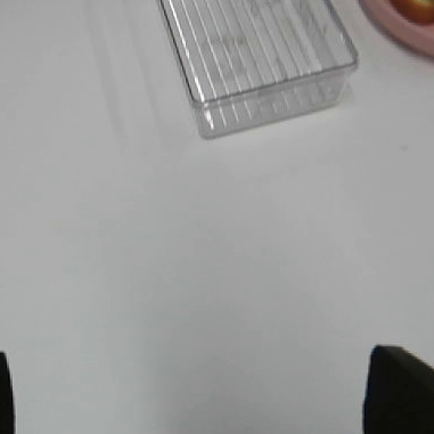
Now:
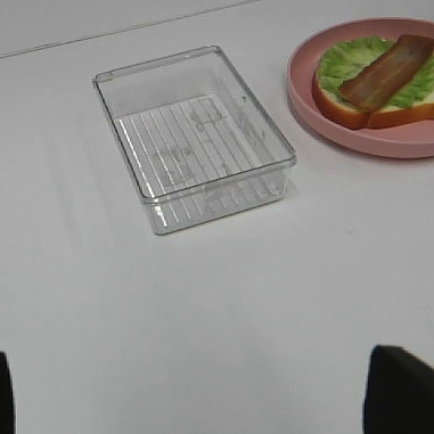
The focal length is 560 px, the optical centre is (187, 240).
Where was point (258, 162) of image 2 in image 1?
[315, 59]
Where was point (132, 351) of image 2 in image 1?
[176, 257]
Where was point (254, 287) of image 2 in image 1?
[299, 200]
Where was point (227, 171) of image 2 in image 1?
[281, 69]
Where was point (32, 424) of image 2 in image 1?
[82, 319]
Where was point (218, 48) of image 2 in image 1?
out of view
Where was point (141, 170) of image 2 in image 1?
[190, 61]
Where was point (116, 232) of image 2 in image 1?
[162, 131]
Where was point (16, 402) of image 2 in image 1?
[67, 297]
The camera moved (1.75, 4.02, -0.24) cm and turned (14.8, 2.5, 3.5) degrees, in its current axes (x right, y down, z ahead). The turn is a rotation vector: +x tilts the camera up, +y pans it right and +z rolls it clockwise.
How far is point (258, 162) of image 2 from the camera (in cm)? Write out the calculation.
Same point in image 1: (315, 59)
Lens distortion: small
Without the rotation = (315, 59) rotated by (-14.8, -2.5, -3.5) degrees = (278, 204)
Disparity in y = 204 - 162 = 42 px
Pixels from centre = 204 - 240 = -36 px
Depth = (focal length * move down - pixels from centre * move ahead) / disparity = (560 * 4.02 - (-36) * (-0.24)) / 42 = (2251.2 - 8.64) / 42 = 2242.56 / 42 = 53.4 cm
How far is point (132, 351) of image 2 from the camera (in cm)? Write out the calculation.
Same point in image 1: (176, 257)
Lens distortion: small
Without the rotation = (176, 257) rotated by (-14.8, -2.5, -3.5) degrees = (156, 408)
Disparity in y = 408 - 351 = 57 px
Pixels from centre = 408 - 240 = 168 px
Depth = (focal length * move down - pixels from centre * move ahead) / disparity = (560 * 4.02 - 168 * (-0.24)) / 57 = (2251.2 - (-40.32)) / 57 = 2291.52 / 57 = 40.2 cm
